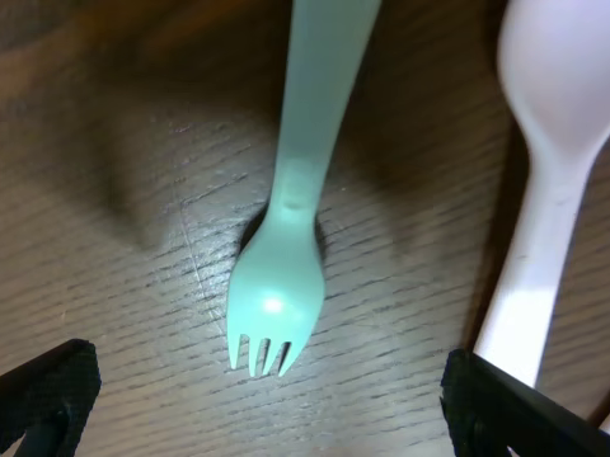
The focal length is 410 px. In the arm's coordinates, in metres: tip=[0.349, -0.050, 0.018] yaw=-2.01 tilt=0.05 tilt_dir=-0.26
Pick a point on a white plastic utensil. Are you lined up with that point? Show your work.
White plastic utensil: at (563, 152)
Spot straight below the gripper: (267, 327)
Offset right in the image ~ 0.070 m
Offset up in the image ~ 0.048 m
Image right, in the arm's axes = (cos(yaw), sin(yaw)) = (cos(-2.01), sin(-2.01)) = (-0.425, -0.905)
Image up, in the arm's axes = (-sin(yaw), cos(yaw)) = (0.905, -0.425)
Move = offset right * image right + offset up * image up = 0.070 * (-0.425, -0.905) + 0.048 * (0.905, -0.425) = (0.014, -0.084) m
Goal = tip + move = (0.349, -0.050) + (0.014, -0.084) = (0.363, -0.134) m
Length of the move = sqrt(0.014**2 + (-0.084)**2) = 0.085 m
Lined up (within 0.02 m)? 0.085 >= 0.02, so no
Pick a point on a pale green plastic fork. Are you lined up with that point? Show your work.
Pale green plastic fork: at (284, 255)
Spot straight below the gripper: (267, 327)
Offset right in the image ~ 0.005 m
Offset up in the image ~ 0.021 m
Image right, in the arm's axes = (cos(yaw), sin(yaw)) = (cos(-2.01), sin(-2.01)) = (-0.425, -0.905)
Image up, in the arm's axes = (-sin(yaw), cos(yaw)) = (0.905, -0.425)
Move = offset right * image right + offset up * image up = 0.005 * (-0.425, -0.905) + 0.021 * (0.905, -0.425) = (0.017, -0.013) m
Goal = tip + move = (0.349, -0.050) + (0.017, -0.013) = (0.366, -0.063) m
Length of the move = sqrt(0.017**2 + (-0.013)**2) = 0.021 m
Lined up (within 0.02 m)? 0.021 >= 0.02, so no
